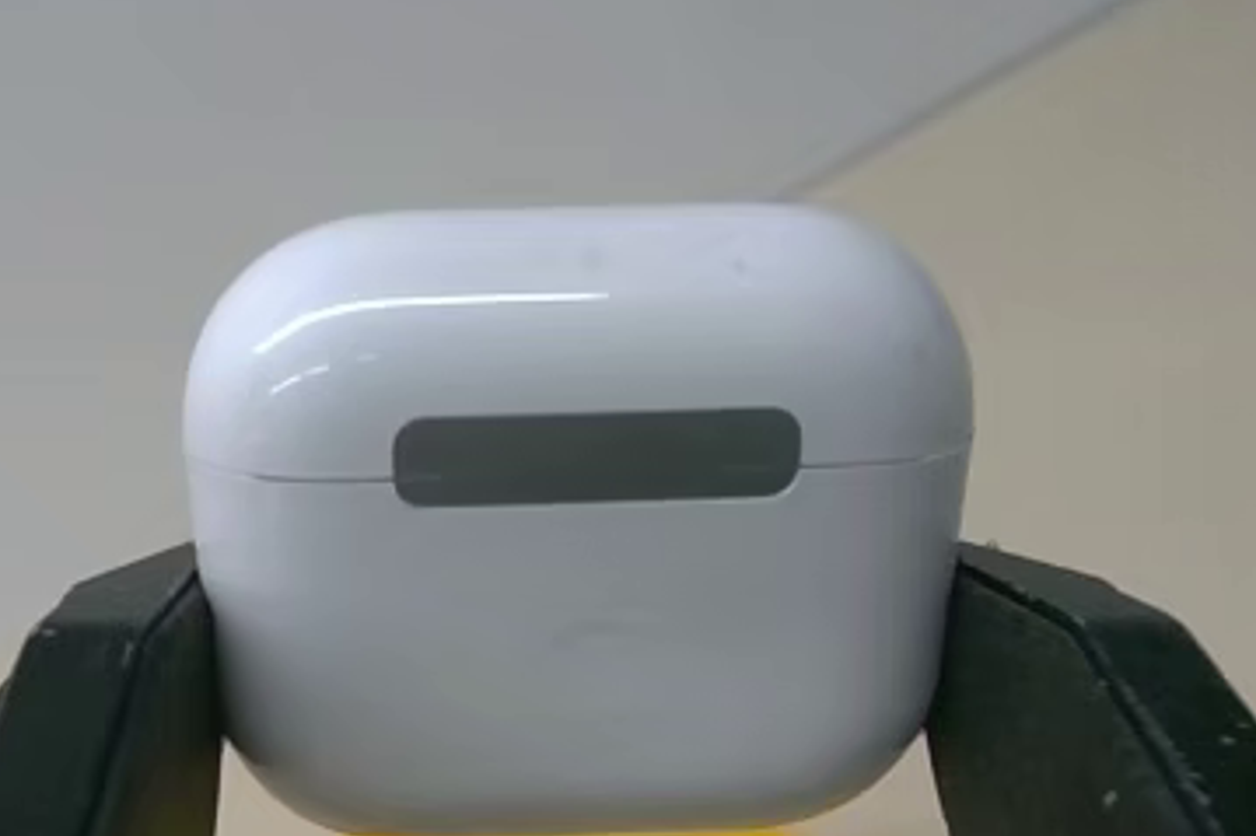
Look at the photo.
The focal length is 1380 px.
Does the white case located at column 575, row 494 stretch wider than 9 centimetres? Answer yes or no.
No
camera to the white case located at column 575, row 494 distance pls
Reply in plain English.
The camera is 8.4 centimetres from the white case located at column 575, row 494.
